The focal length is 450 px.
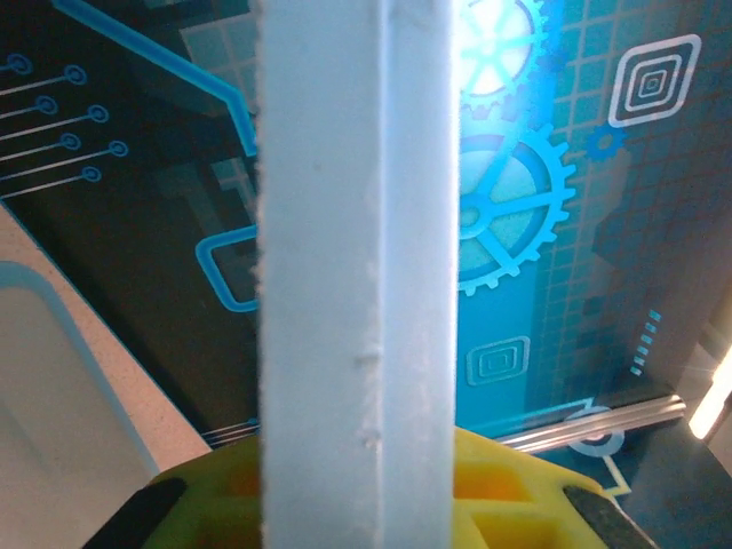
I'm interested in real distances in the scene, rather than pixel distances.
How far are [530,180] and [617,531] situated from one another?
0.557 metres

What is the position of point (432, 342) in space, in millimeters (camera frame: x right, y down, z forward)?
(7, 8, 50)

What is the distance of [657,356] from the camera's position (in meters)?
0.861

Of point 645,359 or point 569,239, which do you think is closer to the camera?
point 569,239

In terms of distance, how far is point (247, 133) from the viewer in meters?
0.463

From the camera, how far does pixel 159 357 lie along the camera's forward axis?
2.128ft

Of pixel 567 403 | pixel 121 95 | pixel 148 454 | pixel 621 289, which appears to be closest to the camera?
pixel 148 454

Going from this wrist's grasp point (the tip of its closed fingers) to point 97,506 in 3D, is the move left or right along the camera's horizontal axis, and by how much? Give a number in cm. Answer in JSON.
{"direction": "left", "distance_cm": 17.6}

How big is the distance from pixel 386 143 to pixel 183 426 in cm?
76.8

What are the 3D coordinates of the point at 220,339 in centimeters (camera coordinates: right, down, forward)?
(-21.2, 9.5, 64.6)

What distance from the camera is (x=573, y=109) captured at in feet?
1.661

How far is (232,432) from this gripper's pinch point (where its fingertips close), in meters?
0.786

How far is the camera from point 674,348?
850 millimetres

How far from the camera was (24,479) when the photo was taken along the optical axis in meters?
0.269

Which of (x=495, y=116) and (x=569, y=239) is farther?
(x=569, y=239)

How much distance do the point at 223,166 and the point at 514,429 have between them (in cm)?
81.0

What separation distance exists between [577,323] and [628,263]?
0.435ft

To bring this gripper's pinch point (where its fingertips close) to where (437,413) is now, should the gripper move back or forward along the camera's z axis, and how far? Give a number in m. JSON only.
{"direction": "back", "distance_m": 0.042}

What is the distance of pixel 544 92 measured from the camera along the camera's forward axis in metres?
0.488

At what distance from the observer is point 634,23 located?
0.454 m

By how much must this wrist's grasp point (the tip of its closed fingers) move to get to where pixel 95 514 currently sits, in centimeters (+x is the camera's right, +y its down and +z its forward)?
(-17.9, 12.4, 19.7)

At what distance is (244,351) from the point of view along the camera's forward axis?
0.671m

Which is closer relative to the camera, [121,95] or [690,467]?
[121,95]

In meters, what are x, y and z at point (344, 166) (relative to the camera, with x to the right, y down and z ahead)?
(-0.002, -0.011, 0.047)

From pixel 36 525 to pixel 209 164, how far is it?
34.3cm

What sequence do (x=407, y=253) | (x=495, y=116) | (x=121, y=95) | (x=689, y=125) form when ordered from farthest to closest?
(x=689, y=125), (x=495, y=116), (x=121, y=95), (x=407, y=253)

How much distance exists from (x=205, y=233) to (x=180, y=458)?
368 millimetres
